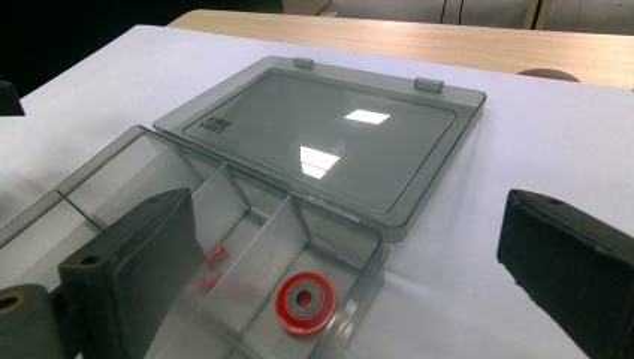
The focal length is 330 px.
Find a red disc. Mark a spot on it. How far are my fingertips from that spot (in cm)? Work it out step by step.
Where the fingertips would meet: pixel (342, 197), depth: about 11.2 cm
Red disc: pixel (304, 299), depth: about 15.5 cm
Ahead = object depth - fingertip depth = 15.5 - 11.2 = 4.3 cm
Right of the fingertips: about -1.5 cm
Down from the fingertips: about 5.2 cm
Straight-line distance = sqrt(ahead^2 + right^2 + down^2) = sqrt(4.3^2 + (-1.5)^2 + 5.2^2) = 6.9 cm
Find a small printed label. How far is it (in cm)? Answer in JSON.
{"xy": [214, 124], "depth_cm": 25.3}
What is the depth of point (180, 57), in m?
0.381
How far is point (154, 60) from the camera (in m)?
0.393
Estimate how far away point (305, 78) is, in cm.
28.3
